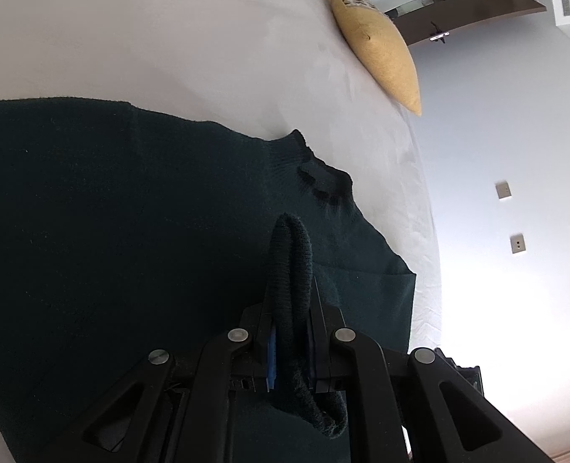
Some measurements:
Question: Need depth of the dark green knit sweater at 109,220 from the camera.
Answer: Roughly 11.3 cm from the viewpoint.

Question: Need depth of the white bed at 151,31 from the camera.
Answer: Roughly 13.8 cm from the viewpoint.

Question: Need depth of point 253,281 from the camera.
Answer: Roughly 17.8 cm from the viewpoint.

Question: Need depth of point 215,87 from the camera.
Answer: Roughly 18.3 cm from the viewpoint.

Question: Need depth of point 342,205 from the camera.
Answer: Roughly 29.2 cm from the viewpoint.

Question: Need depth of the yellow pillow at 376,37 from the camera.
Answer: Roughly 45.0 cm from the viewpoint.

